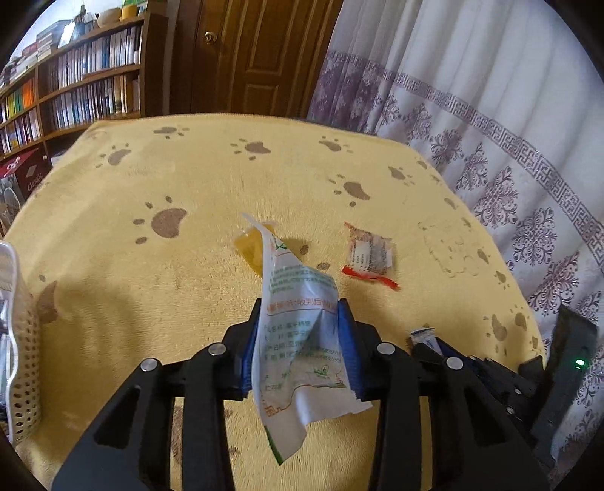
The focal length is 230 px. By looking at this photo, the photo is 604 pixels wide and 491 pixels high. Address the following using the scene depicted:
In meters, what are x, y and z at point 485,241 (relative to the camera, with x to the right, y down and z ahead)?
(0.353, -0.012, 0.338)

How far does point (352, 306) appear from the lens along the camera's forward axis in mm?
202

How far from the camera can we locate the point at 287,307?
0.331ft

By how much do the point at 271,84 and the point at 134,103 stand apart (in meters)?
0.735

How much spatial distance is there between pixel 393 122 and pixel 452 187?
28.1 centimetres

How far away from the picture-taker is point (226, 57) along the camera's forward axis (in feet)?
2.811

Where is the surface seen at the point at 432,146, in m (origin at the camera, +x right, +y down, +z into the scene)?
(0.350, -0.266, 0.502)

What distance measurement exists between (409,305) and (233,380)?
201 mm

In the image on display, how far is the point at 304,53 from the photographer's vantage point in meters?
0.910

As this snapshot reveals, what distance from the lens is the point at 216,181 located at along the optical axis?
0.880 ft

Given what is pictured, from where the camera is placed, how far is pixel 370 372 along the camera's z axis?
0.070 meters

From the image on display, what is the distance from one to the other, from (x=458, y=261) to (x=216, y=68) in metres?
1.319

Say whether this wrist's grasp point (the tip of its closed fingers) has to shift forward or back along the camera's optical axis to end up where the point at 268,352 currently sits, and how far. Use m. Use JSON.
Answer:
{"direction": "back", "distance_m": 0.043}

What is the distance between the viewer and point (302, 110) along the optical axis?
3.864ft

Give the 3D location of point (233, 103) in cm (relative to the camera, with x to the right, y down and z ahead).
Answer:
(-36.6, -79.8, 107.3)

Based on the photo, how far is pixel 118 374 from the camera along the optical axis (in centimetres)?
11.2

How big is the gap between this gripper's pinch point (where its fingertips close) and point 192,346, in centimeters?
8.9

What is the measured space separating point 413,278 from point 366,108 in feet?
2.779

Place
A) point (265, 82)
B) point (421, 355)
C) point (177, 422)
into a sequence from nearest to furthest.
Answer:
1. point (177, 422)
2. point (421, 355)
3. point (265, 82)

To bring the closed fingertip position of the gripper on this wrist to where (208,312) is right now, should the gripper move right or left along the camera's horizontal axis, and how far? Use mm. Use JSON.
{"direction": "left", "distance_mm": 71}

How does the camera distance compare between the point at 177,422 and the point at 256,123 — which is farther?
the point at 256,123

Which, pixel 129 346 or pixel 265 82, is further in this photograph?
pixel 265 82

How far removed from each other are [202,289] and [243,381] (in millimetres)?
128

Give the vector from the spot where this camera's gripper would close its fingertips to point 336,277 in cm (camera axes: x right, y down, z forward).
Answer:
(3.5, -0.6, 8.7)

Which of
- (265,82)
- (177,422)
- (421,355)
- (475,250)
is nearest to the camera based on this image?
(177,422)

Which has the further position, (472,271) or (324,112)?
(324,112)

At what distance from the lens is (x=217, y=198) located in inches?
9.81
